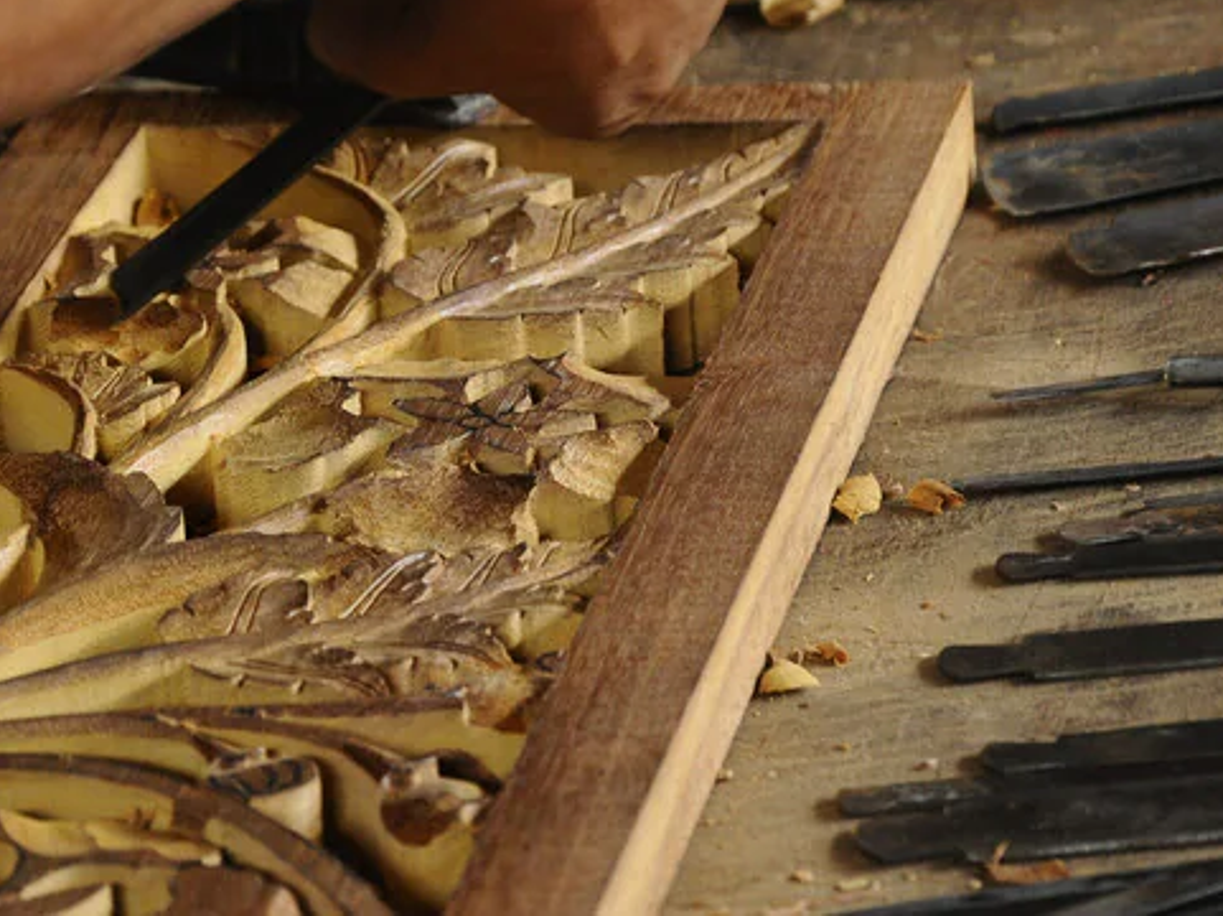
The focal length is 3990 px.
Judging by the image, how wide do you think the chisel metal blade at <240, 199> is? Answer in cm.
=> 1.3 cm
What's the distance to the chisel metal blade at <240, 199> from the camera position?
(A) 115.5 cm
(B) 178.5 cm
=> A
